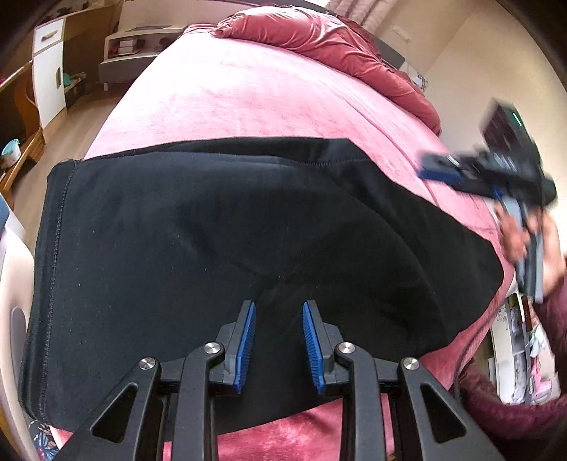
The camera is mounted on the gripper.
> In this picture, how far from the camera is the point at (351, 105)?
462 millimeters.
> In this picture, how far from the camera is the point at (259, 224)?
146 millimeters.
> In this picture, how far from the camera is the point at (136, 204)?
124 millimeters.
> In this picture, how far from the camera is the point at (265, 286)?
135 millimeters.
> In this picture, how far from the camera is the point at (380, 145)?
379 millimeters.
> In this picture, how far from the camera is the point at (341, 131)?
332 millimeters.
